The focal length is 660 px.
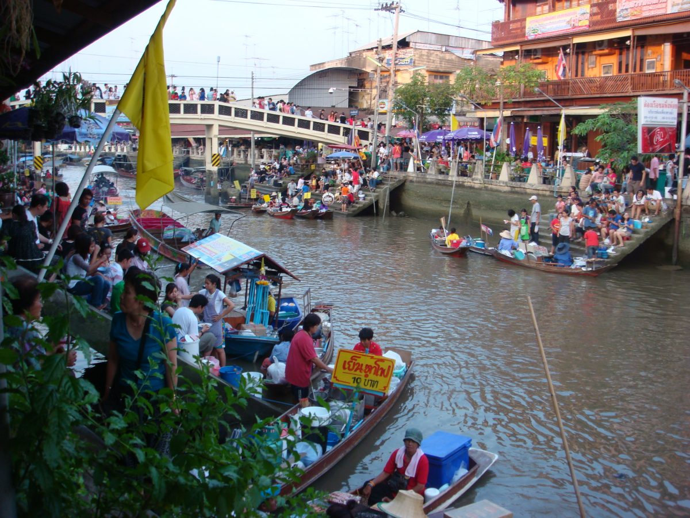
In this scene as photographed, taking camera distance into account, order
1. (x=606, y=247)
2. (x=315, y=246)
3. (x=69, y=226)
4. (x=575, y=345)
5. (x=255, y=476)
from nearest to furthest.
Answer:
1. (x=255, y=476)
2. (x=69, y=226)
3. (x=575, y=345)
4. (x=606, y=247)
5. (x=315, y=246)

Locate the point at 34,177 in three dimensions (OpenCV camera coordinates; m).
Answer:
(-13.10, -3.43, 27.98)

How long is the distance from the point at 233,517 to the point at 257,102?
4221 cm

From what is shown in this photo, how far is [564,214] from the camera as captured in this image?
64.6 ft

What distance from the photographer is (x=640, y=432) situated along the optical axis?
360 inches

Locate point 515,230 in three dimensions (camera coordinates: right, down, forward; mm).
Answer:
(5423, -905, 21125)

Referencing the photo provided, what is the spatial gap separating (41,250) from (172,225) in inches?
479

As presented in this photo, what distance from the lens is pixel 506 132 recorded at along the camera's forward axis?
3656 cm

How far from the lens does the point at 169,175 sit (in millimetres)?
4113

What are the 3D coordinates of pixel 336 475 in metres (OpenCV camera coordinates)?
(-0.10, 2.49, 7.66)

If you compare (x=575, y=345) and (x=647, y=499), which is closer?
(x=647, y=499)

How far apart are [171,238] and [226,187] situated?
22109 mm

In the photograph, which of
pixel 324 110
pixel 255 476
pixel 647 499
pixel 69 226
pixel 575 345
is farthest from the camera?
pixel 324 110

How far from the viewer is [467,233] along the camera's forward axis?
27.9m

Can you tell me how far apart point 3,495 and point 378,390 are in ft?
21.6

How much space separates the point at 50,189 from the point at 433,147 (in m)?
20.3

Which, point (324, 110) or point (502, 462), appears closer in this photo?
point (502, 462)

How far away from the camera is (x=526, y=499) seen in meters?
7.46

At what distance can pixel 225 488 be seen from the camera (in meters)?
2.70

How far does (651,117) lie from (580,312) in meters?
7.10

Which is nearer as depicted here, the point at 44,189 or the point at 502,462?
the point at 502,462

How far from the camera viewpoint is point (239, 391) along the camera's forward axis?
10.9 feet

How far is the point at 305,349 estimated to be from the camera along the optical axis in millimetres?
8117
